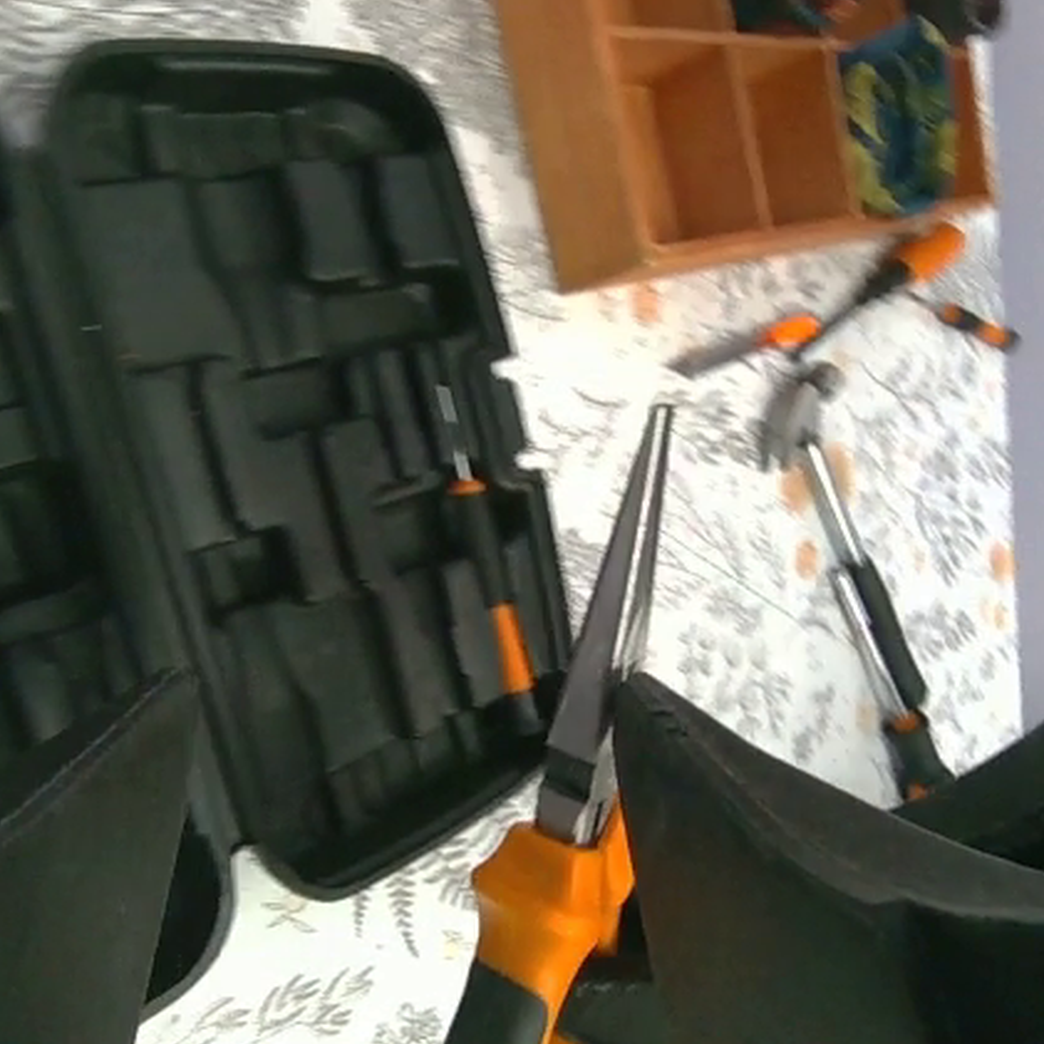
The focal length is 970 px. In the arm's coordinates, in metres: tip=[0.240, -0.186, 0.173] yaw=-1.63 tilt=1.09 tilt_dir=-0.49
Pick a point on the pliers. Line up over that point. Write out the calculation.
Pliers: pixel (554, 889)
Going straight down, the gripper lands at: (89, 669)
Error right in the image ≈ 0.023 m
Error up in the image ≈ -0.032 m
Image right, in the arm's axes = (cos(yaw), sin(yaw)) = (cos(-1.63), sin(-1.63)) = (-0.059, -0.998)
Image up, in the arm's axes = (-sin(yaw), cos(yaw)) = (0.998, -0.059)
Move = error right × image right + error up × image up = 0.023 × (-0.059, -0.998) + (-0.032) × (0.998, -0.059) = (-0.033, -0.021) m
New position = tip + move = (0.240, -0.186) + (-0.033, -0.021) = (0.207, -0.207) m
Distance to move = √((-0.033)² + (-0.021)²) = 0.039 m
Lined up before moving (within 0.02 m)? 0.039 ≥ 0.02, so no
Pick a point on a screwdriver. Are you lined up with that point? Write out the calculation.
Screwdriver: pixel (464, 492)
Going straight down, the gripper lands at: (89, 669)
Error right in the image ≈ 0.130 m
Error up in the image ≈ 0.059 m
Image right, in the arm's axes = (cos(yaw), sin(yaw)) = (cos(-1.63), sin(-1.63)) = (-0.059, -0.998)
Image up, in the arm's axes = (-sin(yaw), cos(yaw)) = (0.998, -0.059)
Move = error right × image right + error up × image up = 0.130 × (-0.059, -0.998) + 0.059 × (0.998, -0.059) = (0.051, -0.133) m
New position = tip + move = (0.240, -0.186) + (0.051, -0.133) = (0.291, -0.319) m
Distance to move = √(0.051² + (-0.133)²) = 0.142 m
Lined up (within 0.02 m)? 0.142 ≥ 0.02, so no
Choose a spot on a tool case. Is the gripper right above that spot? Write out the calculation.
Tool case: pixel (8, 435)
Going straight down, the gripper lands at: (89, 669)
Error right in the image ≈ -0.023 m
Error up in the image ≈ 0.061 m
Image right, in the arm's axes = (cos(yaw), sin(yaw)) = (cos(-1.63), sin(-1.63)) = (-0.059, -0.998)
Image up, in the arm's axes = (-sin(yaw), cos(yaw)) = (0.998, -0.059)
Move = error right × image right + error up × image up = -0.023 × (-0.059, -0.998) + 0.061 × (0.998, -0.059) = (0.062, 0.019) m
New position = tip + move = (0.240, -0.186) + (0.062, 0.019) = (0.302, -0.167) m
Distance to move = √(0.062² + 0.019²) = 0.065 m
Lined up (within 0.02 m)? 0.065 ≥ 0.02, so no
